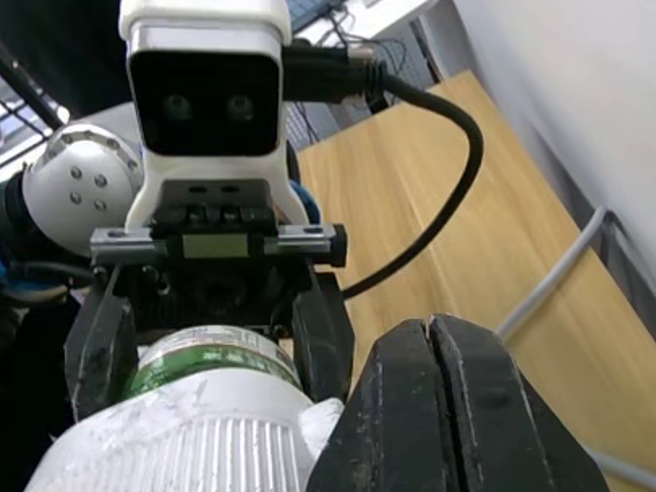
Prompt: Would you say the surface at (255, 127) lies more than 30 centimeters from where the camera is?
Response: No.

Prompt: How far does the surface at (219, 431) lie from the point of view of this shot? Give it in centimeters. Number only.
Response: 10.3

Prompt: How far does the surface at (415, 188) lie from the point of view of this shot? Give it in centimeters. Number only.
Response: 49.9

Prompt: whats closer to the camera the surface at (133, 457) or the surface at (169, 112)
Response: surface at (133, 457)

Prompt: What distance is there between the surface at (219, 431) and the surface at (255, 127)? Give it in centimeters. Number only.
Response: 11.5

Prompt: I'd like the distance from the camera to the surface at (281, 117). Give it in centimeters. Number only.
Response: 19.6

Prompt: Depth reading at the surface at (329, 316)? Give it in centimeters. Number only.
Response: 18.2

